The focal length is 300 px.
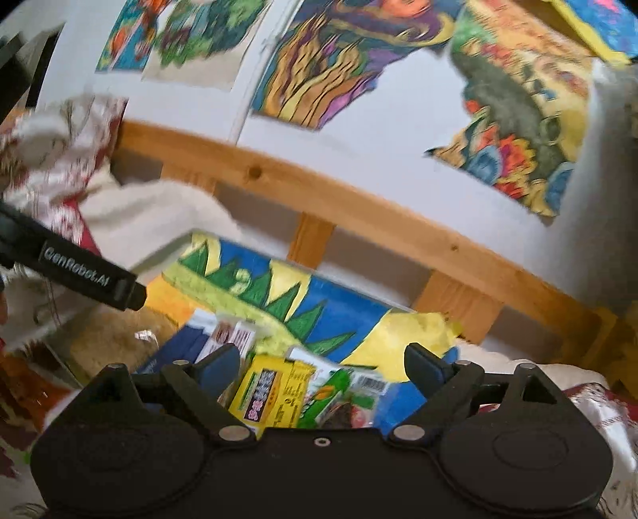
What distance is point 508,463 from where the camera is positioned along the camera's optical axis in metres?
0.040

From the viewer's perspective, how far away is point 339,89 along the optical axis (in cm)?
38.2

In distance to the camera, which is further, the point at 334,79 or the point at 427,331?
the point at 334,79

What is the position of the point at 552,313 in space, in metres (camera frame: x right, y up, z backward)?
(0.328, -0.054, -0.332)

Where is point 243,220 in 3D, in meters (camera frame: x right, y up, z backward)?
(-0.115, 0.079, -0.415)

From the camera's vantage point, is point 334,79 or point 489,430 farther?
point 334,79

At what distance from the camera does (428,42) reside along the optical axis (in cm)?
32.7

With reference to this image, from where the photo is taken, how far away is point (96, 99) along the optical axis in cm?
32.8

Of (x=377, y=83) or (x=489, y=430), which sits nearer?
(x=489, y=430)

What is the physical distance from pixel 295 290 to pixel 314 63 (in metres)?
0.347

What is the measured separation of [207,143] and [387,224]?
28.2cm

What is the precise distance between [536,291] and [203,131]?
58.0 centimetres

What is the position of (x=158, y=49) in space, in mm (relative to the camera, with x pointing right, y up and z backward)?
(-342, 469, -412)

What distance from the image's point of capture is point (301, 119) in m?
0.409

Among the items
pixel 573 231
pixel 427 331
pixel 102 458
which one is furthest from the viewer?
pixel 573 231

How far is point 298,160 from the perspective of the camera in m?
0.428

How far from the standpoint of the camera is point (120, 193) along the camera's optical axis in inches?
13.46

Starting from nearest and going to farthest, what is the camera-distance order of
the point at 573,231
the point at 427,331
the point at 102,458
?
the point at 102,458
the point at 427,331
the point at 573,231

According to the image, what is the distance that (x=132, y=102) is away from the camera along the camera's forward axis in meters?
0.459

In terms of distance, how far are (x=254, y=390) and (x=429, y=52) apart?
485 mm

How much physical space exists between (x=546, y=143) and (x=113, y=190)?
0.650m

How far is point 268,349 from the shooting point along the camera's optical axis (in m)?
0.281

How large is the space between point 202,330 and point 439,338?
0.798 feet
